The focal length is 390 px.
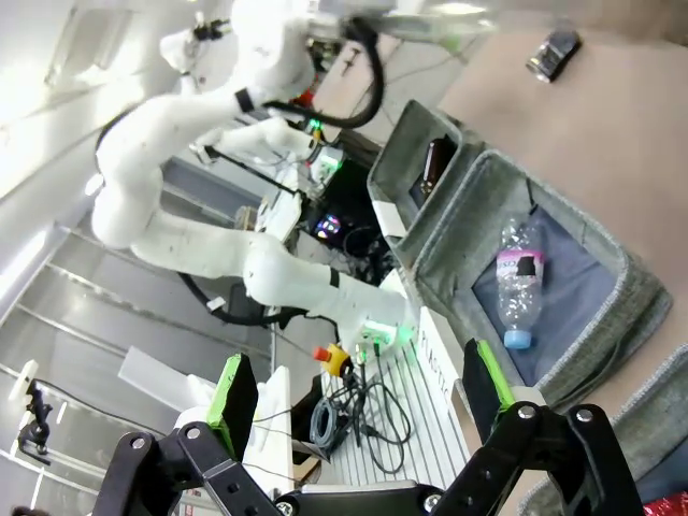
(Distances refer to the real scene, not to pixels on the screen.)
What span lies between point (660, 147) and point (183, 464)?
56.2 cm

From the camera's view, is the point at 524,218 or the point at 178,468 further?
the point at 524,218

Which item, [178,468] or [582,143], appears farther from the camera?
[582,143]

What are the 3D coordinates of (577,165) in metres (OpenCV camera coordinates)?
(0.371, -0.162, 0.509)

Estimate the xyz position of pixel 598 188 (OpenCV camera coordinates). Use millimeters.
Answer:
(366, -114, 456)

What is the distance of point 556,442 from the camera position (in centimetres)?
8.3

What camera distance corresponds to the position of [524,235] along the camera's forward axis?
1.761ft

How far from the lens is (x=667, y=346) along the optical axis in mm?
285

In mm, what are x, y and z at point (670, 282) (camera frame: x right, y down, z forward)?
(351, 13, 305)

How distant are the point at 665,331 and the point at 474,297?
0.347 meters

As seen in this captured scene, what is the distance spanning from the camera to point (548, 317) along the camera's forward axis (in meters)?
0.461

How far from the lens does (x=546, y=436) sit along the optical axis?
85 millimetres

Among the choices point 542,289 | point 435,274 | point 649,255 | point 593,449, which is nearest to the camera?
point 593,449

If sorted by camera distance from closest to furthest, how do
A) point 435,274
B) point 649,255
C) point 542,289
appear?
point 649,255 < point 542,289 < point 435,274

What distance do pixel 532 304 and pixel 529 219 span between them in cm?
14.1

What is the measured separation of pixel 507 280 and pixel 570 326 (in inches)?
4.57

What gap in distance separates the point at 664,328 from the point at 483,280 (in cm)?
34.0

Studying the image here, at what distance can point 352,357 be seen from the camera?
3.260 ft

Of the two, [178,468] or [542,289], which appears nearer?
[178,468]

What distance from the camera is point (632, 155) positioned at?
402 mm

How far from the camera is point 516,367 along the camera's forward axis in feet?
1.574

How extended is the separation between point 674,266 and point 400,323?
0.629m

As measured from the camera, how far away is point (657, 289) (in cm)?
31.3
